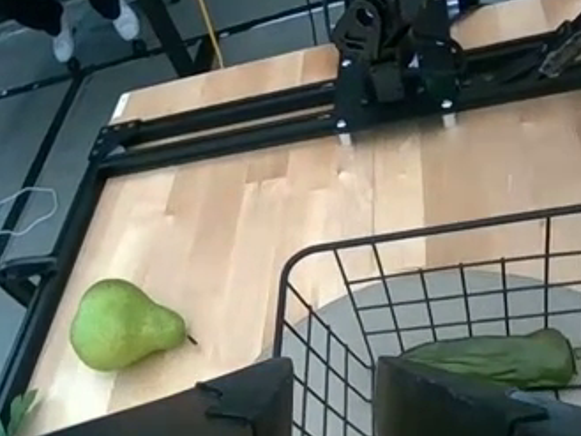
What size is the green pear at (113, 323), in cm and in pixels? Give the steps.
Real size ~ 8.5 cm
Opposite edges: (70, 341), (159, 305)
Apparent size = sqrt((159 - 70)**2 + (341 - 305)**2) = 96 px
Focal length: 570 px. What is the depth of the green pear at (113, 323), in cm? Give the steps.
Depth = focal length * real size / apparent size = 570 * 8.5 / 96 = 50.5 cm
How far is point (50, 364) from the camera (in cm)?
60.0
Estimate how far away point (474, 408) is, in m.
0.07
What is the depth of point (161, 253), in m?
0.64
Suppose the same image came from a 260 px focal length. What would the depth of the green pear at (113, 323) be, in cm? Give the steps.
Depth = focal length * real size / apparent size = 260 * 8.5 / 96 = 23.0 cm
